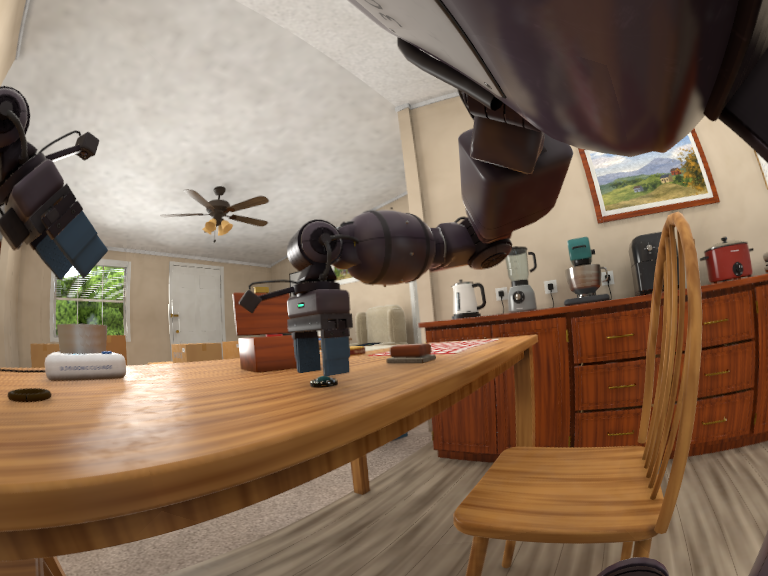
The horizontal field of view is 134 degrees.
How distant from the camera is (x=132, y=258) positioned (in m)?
3.91

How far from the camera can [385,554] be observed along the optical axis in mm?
902

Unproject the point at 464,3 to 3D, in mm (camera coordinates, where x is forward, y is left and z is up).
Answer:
(87, -30, 104)

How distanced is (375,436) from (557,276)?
6.259 ft

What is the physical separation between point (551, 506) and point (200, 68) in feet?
9.19

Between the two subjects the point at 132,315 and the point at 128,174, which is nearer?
the point at 128,174

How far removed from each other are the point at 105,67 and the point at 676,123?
108.55 inches

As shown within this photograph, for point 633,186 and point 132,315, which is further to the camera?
point 132,315

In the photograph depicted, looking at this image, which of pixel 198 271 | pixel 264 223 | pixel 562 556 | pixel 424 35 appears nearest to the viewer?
pixel 424 35

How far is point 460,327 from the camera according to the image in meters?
1.73

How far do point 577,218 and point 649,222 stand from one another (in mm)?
489

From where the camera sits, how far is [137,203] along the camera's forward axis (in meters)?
2.96

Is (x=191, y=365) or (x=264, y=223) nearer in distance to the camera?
(x=191, y=365)

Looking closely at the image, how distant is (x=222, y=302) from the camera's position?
5.14m

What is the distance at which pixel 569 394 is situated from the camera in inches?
53.01

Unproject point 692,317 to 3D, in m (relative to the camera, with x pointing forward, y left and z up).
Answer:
(0.308, -0.420, -0.040)

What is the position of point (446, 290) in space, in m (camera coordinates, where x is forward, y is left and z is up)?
(2.360, -0.453, -0.018)

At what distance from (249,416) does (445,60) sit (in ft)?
1.11

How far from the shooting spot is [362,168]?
3.58 m

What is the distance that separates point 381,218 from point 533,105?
362mm

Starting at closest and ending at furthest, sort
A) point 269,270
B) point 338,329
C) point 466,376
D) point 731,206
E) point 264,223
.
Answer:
point 338,329
point 466,376
point 731,206
point 264,223
point 269,270

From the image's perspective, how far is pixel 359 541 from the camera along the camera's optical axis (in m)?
0.99

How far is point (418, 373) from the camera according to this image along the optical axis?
19.94 inches
